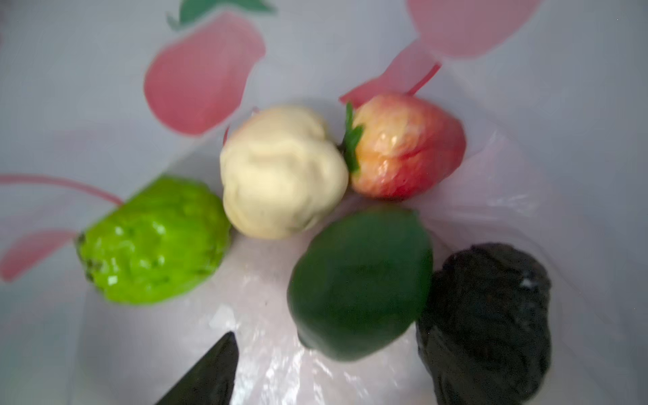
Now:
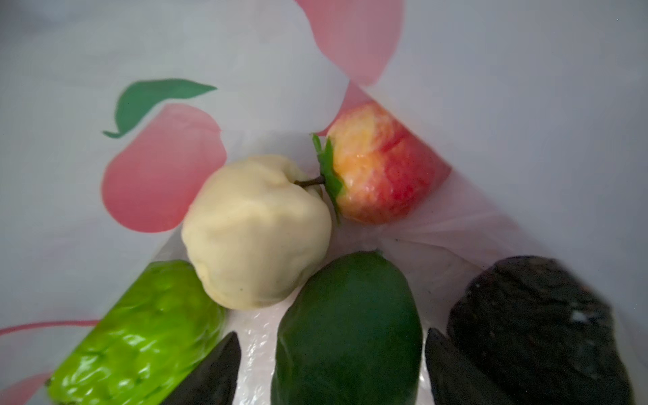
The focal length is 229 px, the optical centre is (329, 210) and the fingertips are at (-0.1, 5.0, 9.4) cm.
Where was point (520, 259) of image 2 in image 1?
[492, 242]
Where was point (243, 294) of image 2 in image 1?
[262, 218]
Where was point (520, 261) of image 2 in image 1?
[492, 243]
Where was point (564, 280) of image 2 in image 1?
[523, 258]
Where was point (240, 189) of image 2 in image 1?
[287, 129]
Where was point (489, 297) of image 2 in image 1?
[463, 265]
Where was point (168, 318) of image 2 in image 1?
[190, 221]
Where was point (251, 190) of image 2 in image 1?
[296, 133]
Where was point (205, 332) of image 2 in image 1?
[215, 247]
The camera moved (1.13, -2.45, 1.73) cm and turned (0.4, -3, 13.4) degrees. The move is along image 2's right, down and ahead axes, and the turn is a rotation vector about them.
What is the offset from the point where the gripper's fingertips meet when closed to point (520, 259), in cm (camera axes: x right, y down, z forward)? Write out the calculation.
Same point in image 1: (492, 242)
Lens distortion: small
Corrected for the turn = (492, 242) rotated by (-0.4, 3, -13.4) degrees = (514, 203)
Parallax in y = 203 − 259 = -56 px
Pixels from centre = 203 − 210 = -7 px
Depth = (focal length × move down − pixels from centre × move ahead) ÷ parallax = (229 × (-2.45) − (-7) × 1.73) ÷ (-56) = (-561.05 − (-12.11)) ÷ (-56) = -548.94 ÷ (-56) = 9.8 cm
Right of the camera ≈ 8.2 cm
Down from the camera ≈ 1.9 cm
Offset = (right, down, depth) − fingertips = (8.2, 1.9, 9.8) − (-0.1, 5.0, 9.4) = (8.3, -3.1, 0.4) cm
Is that point where the fingertips would close? no
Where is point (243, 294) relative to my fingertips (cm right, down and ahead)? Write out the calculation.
Same point in image 1: (262, 218)
Lens distortion: small, but non-square pixels can throw off triangulation
Depth by eye ≈ 9.8 cm
Right of the camera ≈ -3.7 cm
Down from the camera ≈ 3.4 cm
Offset = (right, down, depth) − fingertips = (-3.7, 3.4, 9.8) − (-0.1, 5.0, 9.4) = (-3.6, -1.6, 0.4) cm
Is that point where the fingertips would close? maybe
